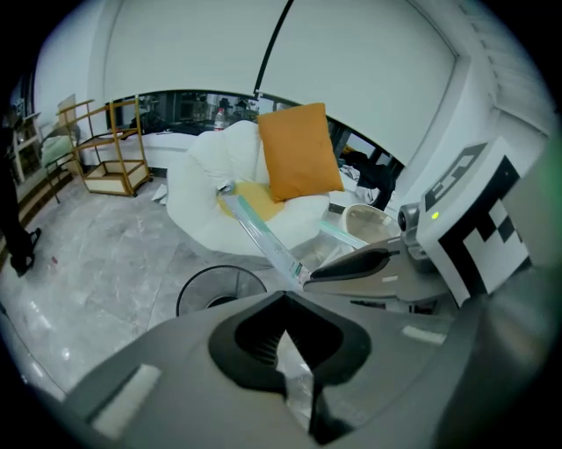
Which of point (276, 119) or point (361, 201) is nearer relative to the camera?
point (276, 119)

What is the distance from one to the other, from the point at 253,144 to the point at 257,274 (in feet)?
2.390

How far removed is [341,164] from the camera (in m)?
1.252

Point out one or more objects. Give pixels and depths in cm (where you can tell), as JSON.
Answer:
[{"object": "wooden rack", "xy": [105, 152]}, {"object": "orange cushion", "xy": [299, 152], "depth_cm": 60.0}]

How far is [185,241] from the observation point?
1.650 feet

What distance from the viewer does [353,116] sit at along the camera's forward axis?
2.796ft

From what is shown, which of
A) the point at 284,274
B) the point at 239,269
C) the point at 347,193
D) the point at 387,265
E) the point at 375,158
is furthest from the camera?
the point at 375,158

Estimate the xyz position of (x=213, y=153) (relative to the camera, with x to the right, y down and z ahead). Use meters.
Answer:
(-0.379, -0.396, 0.627)

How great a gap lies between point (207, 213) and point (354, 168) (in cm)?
125.9

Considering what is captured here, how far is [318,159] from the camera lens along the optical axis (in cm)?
59.3

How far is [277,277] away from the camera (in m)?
0.642

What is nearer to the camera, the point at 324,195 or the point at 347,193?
the point at 324,195

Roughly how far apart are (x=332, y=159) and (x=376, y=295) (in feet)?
2.200

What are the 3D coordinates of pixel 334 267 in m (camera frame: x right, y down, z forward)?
(0.062, 0.051, 0.151)

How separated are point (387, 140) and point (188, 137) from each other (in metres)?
1.781

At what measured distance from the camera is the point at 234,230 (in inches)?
21.32

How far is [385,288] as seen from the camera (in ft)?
0.230

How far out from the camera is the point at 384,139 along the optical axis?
975 millimetres
